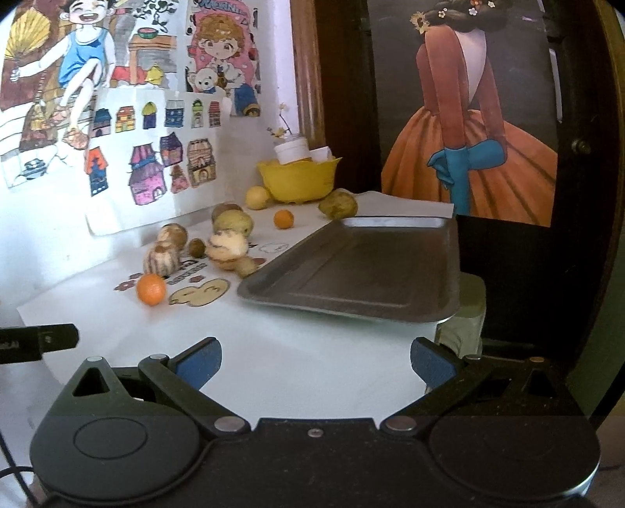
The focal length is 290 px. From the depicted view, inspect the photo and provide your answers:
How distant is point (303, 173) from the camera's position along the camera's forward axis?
24.69 inches

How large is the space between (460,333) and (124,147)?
2.880 feet

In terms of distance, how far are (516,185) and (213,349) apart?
0.948 metres

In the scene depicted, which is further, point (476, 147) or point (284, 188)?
point (476, 147)

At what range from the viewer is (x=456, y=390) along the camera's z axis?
0.065 meters

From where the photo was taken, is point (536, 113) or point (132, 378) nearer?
point (132, 378)

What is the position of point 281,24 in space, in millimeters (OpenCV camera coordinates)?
(-102, -730, 643)

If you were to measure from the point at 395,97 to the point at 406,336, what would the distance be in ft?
2.802

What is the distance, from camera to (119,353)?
20.3 centimetres

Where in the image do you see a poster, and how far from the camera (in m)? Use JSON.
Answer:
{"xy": [469, 117], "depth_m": 0.711}

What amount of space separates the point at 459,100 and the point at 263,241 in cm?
74.5

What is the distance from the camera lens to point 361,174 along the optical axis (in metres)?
0.962

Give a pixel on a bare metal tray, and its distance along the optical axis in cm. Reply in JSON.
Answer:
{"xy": [363, 270], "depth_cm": 32.9}

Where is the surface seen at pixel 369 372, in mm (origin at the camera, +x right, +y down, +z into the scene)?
(36, 68, 183)

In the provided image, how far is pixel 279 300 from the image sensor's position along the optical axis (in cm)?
25.3

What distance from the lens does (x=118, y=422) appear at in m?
0.047

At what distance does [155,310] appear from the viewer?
270 mm

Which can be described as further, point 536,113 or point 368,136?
point 368,136

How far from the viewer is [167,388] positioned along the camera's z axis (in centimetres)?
6.6
